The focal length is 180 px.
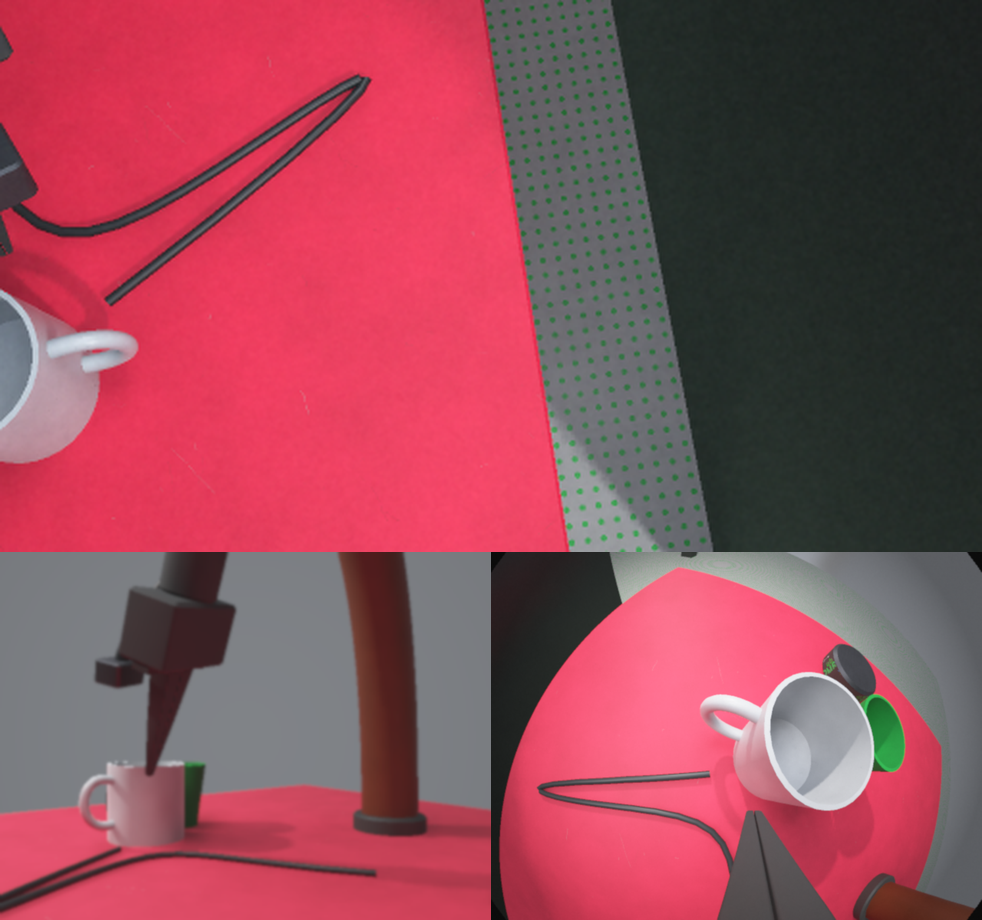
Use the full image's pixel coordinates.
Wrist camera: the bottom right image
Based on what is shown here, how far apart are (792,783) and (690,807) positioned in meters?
0.099

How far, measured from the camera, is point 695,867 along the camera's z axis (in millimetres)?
136

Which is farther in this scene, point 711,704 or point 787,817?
point 787,817

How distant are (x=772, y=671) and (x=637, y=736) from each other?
0.537 feet

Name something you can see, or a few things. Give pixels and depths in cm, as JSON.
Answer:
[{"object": "can", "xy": [850, 671], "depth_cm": 19.0}, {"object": "cup", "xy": [884, 734], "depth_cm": 14.7}, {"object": "mug", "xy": [801, 740], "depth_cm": 18.4}]

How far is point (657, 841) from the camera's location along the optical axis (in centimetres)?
13.5

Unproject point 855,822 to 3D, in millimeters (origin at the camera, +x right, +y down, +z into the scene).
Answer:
(150, 109, 178)

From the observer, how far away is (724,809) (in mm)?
156

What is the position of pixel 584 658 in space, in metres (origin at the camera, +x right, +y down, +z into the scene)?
(-0.192, -0.099, 0.161)

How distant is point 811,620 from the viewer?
0.257m

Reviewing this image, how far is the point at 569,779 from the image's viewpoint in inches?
5.04

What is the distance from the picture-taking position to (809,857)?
6.20 inches

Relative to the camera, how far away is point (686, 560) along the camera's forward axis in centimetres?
162.2

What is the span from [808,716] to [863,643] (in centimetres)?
260.9

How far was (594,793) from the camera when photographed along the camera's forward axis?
13.3 cm

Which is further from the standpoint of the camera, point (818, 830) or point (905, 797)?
point (905, 797)

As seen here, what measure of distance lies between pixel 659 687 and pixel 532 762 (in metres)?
0.188

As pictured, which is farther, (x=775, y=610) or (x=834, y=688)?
(x=775, y=610)
